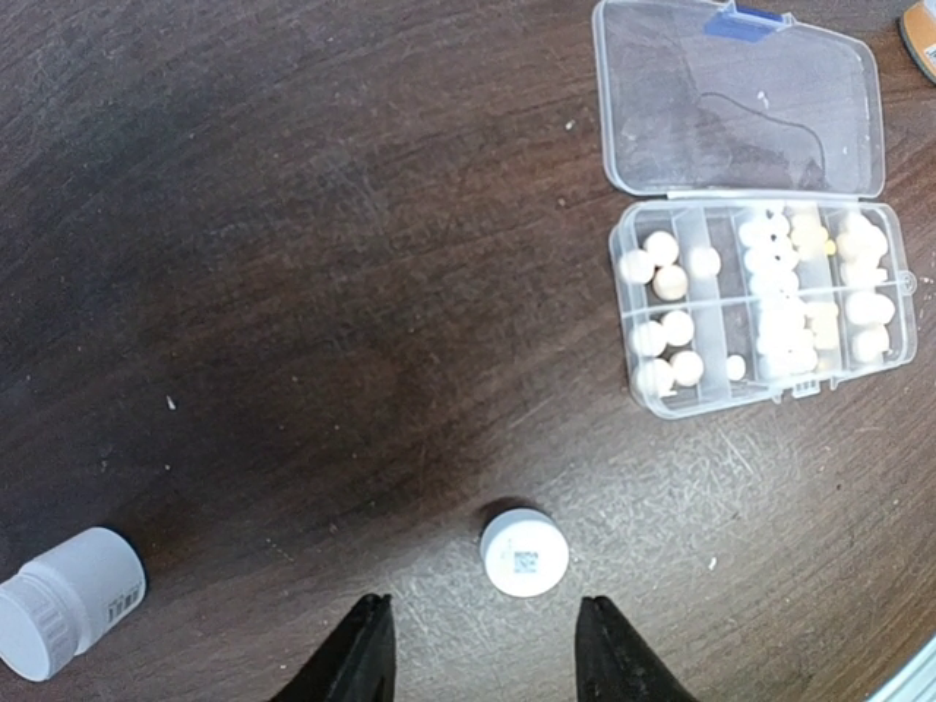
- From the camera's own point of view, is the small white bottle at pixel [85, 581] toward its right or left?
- Left
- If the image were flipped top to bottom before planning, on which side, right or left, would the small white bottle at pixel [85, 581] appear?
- Left
